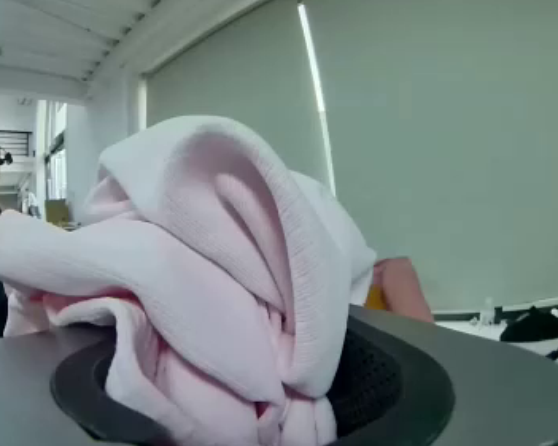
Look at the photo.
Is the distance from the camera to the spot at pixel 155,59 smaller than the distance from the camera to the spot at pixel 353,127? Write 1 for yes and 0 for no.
0
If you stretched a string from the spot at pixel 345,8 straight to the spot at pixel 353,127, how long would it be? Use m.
roughly 0.72 m
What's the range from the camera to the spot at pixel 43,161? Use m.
roughly 3.59 m
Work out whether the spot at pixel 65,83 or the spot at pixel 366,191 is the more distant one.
the spot at pixel 65,83
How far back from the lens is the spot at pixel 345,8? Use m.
roughly 1.03 m
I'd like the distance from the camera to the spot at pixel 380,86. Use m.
roughly 1.08 m
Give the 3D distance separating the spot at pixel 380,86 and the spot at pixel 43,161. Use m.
roughly 6.04 m
